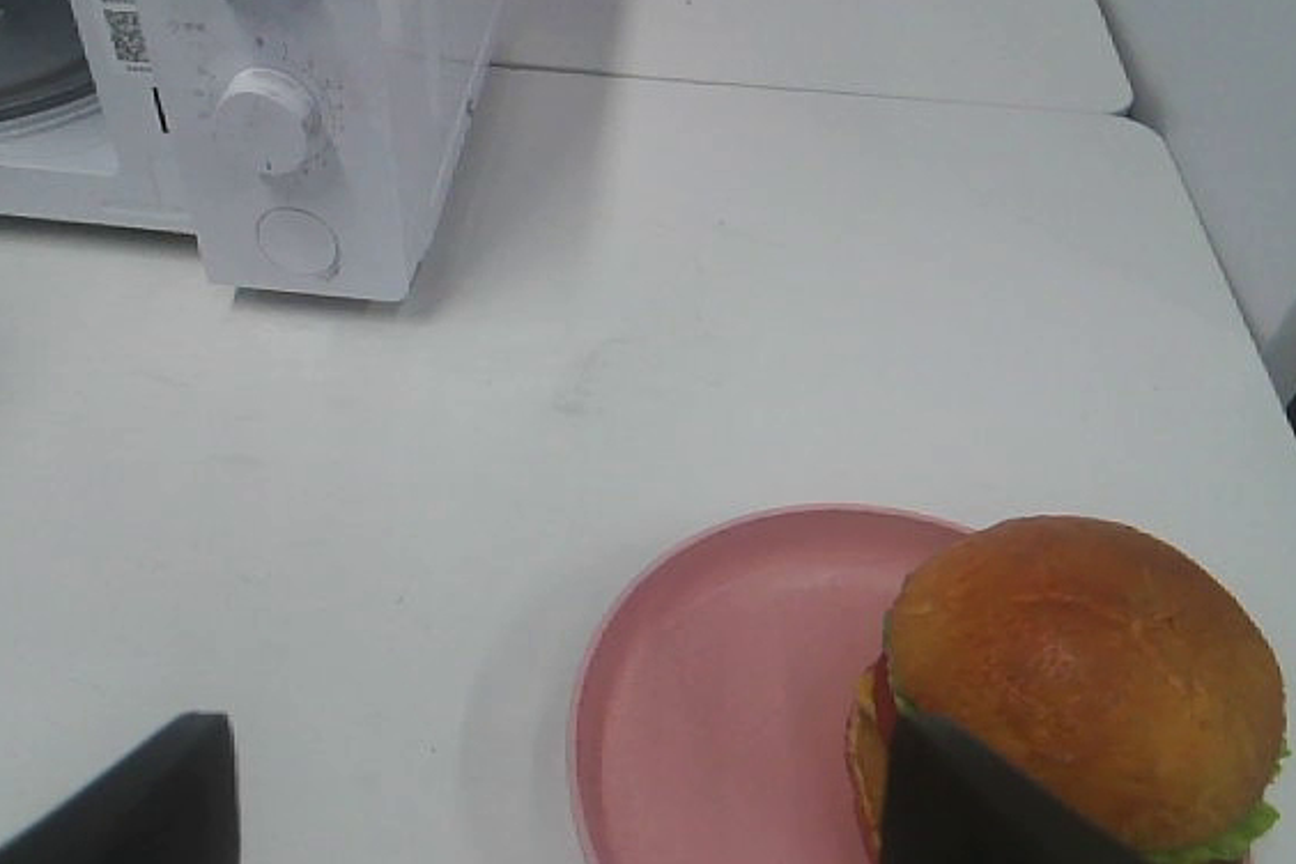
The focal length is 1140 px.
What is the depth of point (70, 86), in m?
0.560
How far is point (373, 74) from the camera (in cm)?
43.9
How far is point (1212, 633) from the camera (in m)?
0.273
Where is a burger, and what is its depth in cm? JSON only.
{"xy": [1083, 669], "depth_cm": 27.3}
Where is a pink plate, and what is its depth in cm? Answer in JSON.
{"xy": [715, 768], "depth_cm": 38.3}
